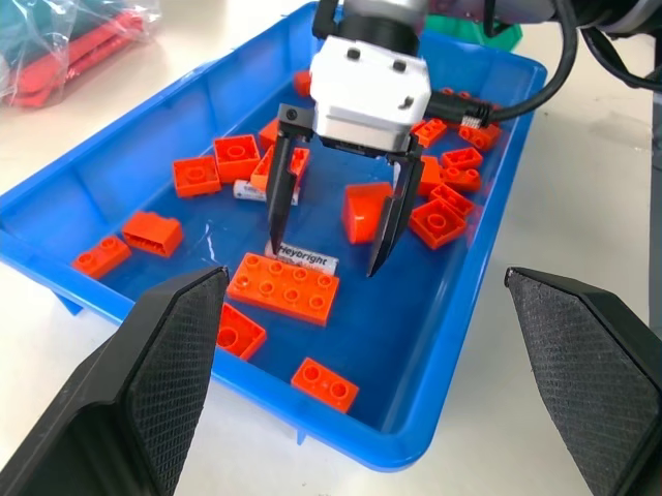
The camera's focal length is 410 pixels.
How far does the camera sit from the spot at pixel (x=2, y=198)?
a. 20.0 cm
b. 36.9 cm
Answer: a. 20.0 cm
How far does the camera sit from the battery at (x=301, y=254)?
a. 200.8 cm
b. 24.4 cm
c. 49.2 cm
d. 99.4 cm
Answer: b. 24.4 cm
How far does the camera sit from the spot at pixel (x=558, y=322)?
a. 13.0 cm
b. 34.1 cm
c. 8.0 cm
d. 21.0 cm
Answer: c. 8.0 cm
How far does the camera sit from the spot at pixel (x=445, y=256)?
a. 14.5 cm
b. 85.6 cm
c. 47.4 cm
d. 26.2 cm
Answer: d. 26.2 cm
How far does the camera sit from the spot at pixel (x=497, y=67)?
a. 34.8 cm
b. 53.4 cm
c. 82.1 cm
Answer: a. 34.8 cm
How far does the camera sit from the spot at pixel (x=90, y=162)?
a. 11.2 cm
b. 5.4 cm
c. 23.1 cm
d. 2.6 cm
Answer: c. 23.1 cm
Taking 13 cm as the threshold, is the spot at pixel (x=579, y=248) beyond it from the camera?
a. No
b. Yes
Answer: b. Yes
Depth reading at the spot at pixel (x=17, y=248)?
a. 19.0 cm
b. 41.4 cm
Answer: a. 19.0 cm
